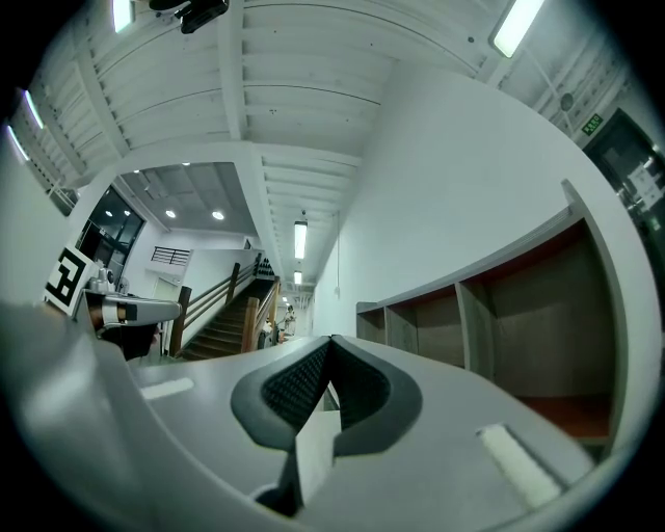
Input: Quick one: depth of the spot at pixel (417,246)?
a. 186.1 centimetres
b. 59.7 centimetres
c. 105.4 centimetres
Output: b
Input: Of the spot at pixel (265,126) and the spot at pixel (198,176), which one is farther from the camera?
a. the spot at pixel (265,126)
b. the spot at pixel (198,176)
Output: b
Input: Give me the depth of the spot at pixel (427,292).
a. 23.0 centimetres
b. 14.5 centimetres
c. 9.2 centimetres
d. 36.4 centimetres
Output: d
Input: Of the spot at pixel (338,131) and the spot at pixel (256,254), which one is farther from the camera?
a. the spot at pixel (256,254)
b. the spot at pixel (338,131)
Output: a
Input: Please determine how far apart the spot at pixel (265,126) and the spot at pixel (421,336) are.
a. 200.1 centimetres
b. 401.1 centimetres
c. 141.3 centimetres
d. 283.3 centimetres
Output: a
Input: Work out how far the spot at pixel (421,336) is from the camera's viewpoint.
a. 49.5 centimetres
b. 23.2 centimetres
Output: a
